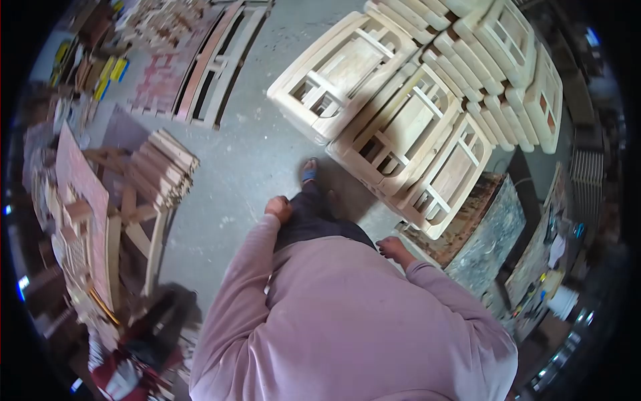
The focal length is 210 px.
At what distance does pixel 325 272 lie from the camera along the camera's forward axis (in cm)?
30.6

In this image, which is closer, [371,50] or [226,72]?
[371,50]

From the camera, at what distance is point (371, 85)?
54.5 centimetres

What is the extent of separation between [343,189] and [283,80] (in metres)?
0.768

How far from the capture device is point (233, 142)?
1194mm

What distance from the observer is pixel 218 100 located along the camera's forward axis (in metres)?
1.025

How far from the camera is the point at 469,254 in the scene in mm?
725

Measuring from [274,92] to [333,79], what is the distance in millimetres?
195

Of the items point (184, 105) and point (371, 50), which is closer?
point (371, 50)

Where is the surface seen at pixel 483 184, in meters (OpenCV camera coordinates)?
(0.884, -0.062, 0.849)

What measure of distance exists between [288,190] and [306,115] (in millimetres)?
712

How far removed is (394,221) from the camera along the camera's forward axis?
4.372ft

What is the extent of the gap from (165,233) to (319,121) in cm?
147.8

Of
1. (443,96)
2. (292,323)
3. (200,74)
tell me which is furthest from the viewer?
(200,74)

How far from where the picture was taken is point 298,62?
0.574m

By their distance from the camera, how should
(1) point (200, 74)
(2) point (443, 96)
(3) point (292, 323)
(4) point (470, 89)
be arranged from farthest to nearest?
(1) point (200, 74)
(2) point (443, 96)
(4) point (470, 89)
(3) point (292, 323)

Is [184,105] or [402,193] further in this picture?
[184,105]

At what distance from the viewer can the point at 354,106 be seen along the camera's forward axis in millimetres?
565

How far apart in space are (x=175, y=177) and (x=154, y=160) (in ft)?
0.749

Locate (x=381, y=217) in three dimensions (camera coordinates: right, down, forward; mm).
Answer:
(400, 144, 1295)

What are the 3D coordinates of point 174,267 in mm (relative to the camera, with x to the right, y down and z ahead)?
(-1133, 558, 1228)

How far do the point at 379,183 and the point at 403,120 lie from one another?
9.98 inches

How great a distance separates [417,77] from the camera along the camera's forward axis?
639 millimetres
